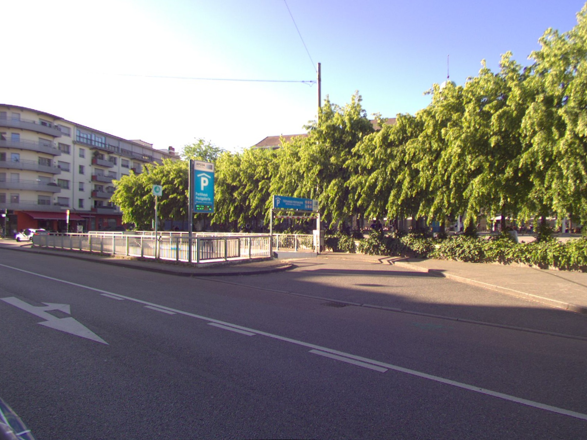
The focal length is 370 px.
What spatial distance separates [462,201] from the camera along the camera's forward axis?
14.6 meters

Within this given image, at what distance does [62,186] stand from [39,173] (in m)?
5.75

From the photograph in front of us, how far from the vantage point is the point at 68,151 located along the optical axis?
59.1 metres

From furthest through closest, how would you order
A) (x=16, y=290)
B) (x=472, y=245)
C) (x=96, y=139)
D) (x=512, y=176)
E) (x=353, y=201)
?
1. (x=96, y=139)
2. (x=353, y=201)
3. (x=472, y=245)
4. (x=512, y=176)
5. (x=16, y=290)

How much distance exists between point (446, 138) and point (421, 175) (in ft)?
6.18

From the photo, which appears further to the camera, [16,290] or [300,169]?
[300,169]

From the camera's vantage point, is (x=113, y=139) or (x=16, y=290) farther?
(x=113, y=139)

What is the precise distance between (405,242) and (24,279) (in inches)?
572

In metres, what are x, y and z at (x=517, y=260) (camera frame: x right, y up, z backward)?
(7.98, -1.38, -13.25)

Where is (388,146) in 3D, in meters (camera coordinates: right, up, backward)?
(4.50, 3.36, -17.43)

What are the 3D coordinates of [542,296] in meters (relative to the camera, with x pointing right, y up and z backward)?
(5.26, -1.57, -7.91)

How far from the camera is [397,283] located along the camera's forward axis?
33.8 ft

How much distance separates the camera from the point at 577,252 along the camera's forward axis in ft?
38.3

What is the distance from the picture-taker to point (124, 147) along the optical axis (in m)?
71.3

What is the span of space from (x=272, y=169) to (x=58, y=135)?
47.0 m

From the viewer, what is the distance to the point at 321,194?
21031mm

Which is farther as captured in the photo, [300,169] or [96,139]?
[96,139]

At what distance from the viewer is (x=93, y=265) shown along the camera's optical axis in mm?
15505

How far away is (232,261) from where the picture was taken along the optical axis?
566 inches

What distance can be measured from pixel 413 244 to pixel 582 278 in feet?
22.7

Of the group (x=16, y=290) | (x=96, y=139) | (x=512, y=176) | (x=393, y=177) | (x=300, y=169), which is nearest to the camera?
(x=16, y=290)

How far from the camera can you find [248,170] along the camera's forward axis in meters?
28.2

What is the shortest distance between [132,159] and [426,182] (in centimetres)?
6939
